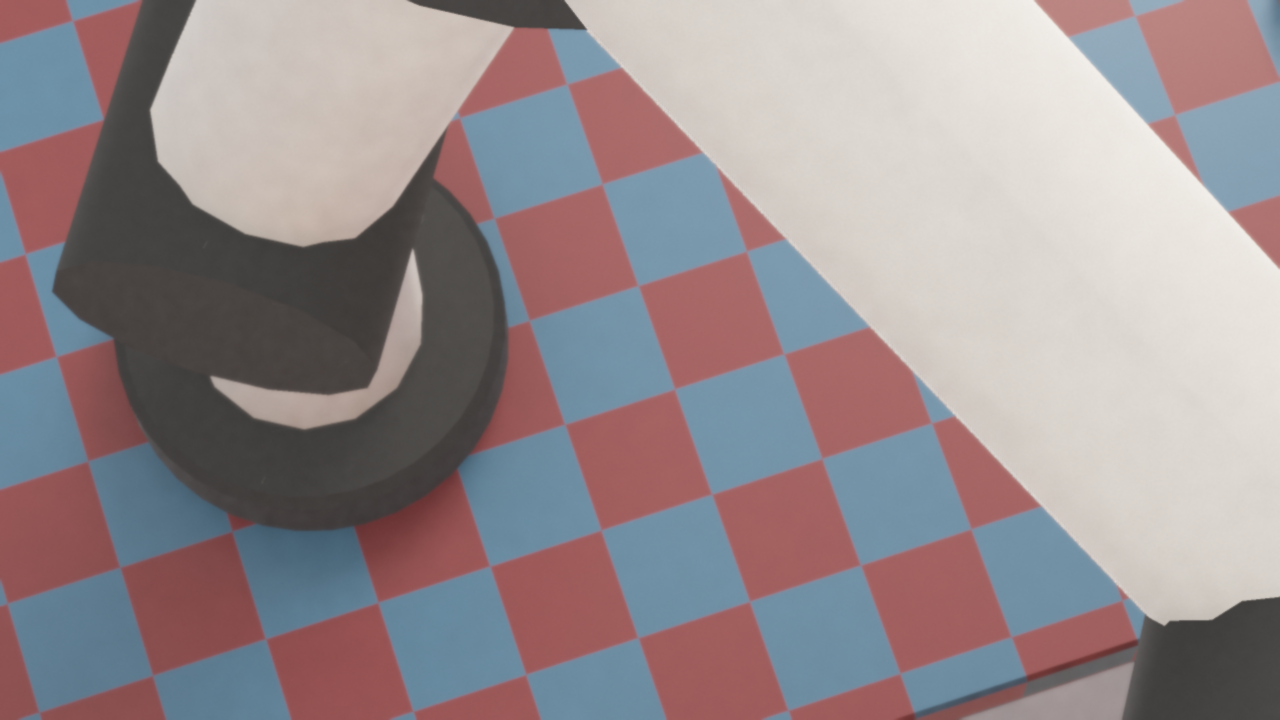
Let me know the depth of the spot at pixel (306, 108). Measure in centimetres.
=> Its depth is about 109.8 centimeters.
Let me know the depth of the spot at pixel (1154, 210). Measure in centimetres.
=> Its depth is about 94.1 centimeters.
Let me know the depth of the spot at pixel (1115, 275). Measure in centimetres.
=> Its depth is about 93.4 centimeters.
Let me know the depth of the spot at pixel (1261, 646). Measure in centimetres.
=> Its depth is about 95.6 centimeters.
Let me know the depth of the spot at pixel (282, 90). Measure in centimetres.
=> Its depth is about 109.6 centimeters.
Let me know the depth of the spot at pixel (86, 54). Measure in centimetres.
=> Its depth is about 149.5 centimeters.
Please tell me the depth of the spot at pixel (236, 425) as seen from the camera. Measure in centimetres.
=> The spot at pixel (236, 425) sits about 141.2 centimeters away.
